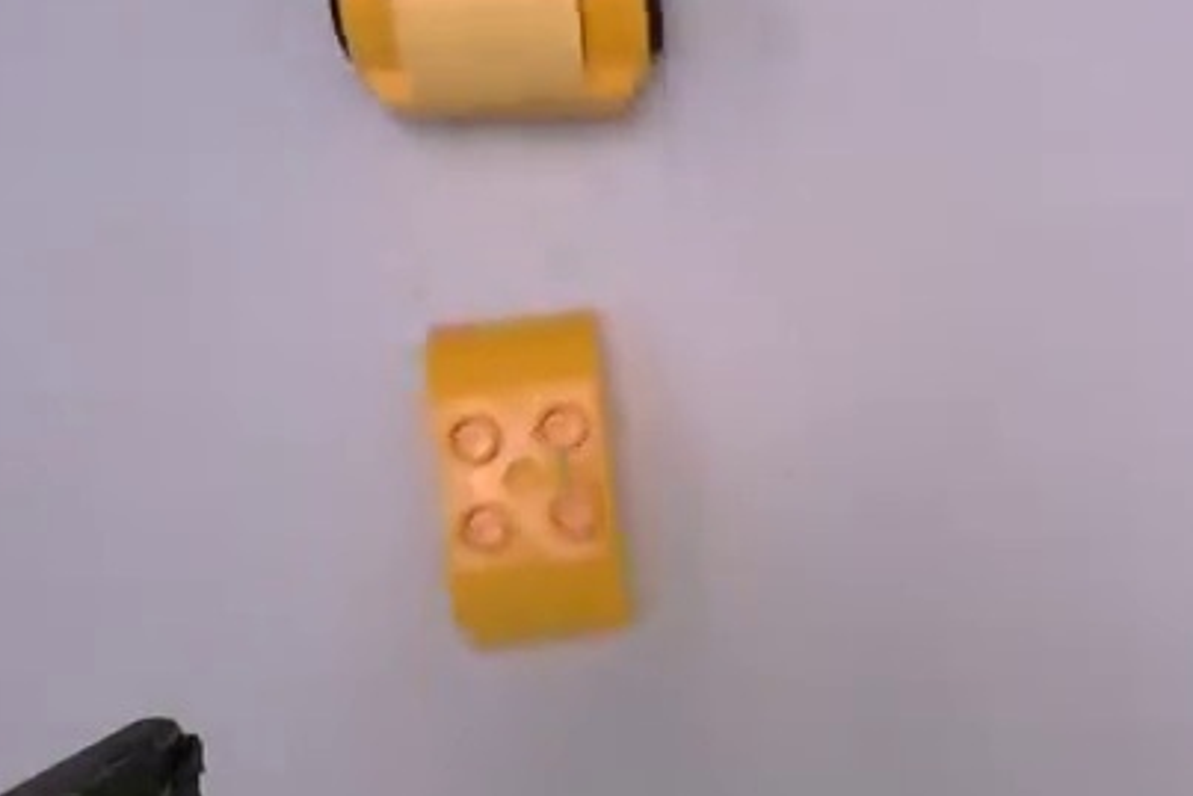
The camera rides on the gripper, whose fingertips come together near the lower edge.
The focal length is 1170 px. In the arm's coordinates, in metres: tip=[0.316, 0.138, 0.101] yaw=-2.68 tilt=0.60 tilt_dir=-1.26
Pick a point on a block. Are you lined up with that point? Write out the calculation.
Block: at (528, 477)
Going straight down, the gripper lands at: (705, 633)
Gap right in the picture ≈ -0.033 m
Gap up in the picture ≈ 0.030 m
Picture right, in the arm's axes = (cos(yaw), sin(yaw)) = (cos(-2.68), sin(-2.68)) = (-0.895, -0.445)
Picture up, in the arm's axes = (-sin(yaw), cos(yaw)) = (0.445, -0.895)
Move = gap right · picture right + gap up · picture up = -0.033 · (-0.895, -0.445) + 0.030 · (0.445, -0.895) = (0.043, -0.012) m
Goal = tip + move = (0.316, 0.138) + (0.043, -0.012) = (0.359, 0.126) m
Length of the move = √(0.043² + (-0.012)²) = 0.045 m
Lined up (within 0.02 m)? 0.045 ≥ 0.02, so no
